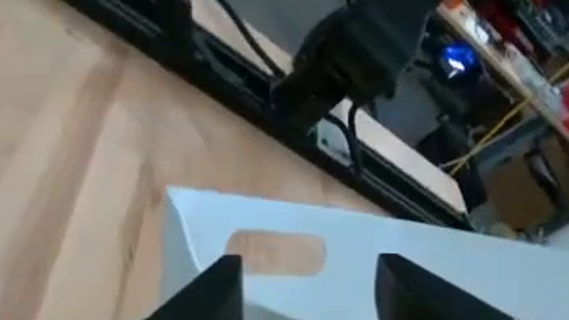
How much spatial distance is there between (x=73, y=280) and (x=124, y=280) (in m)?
0.031

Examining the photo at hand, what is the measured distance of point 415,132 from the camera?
3.151m

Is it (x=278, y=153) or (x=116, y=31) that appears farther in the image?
(x=278, y=153)

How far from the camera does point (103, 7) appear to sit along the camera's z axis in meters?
0.416

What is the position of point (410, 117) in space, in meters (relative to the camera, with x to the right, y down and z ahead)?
(0.751, -0.250, 3.230)

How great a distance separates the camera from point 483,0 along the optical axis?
2.829 meters

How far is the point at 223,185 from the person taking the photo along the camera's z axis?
41.8 centimetres

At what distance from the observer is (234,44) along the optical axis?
21.43 inches

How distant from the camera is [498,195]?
2.817 meters

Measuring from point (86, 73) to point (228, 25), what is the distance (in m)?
0.212

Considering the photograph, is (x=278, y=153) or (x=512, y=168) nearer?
(x=278, y=153)

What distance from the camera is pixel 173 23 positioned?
0.438m

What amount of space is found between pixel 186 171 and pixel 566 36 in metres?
2.944

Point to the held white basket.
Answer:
(273,255)

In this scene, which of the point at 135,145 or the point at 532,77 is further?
the point at 532,77

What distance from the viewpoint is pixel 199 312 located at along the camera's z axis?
0.075m

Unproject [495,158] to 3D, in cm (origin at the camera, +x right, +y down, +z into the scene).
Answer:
(112.0, -0.6, 287.8)

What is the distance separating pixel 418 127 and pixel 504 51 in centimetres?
94.1
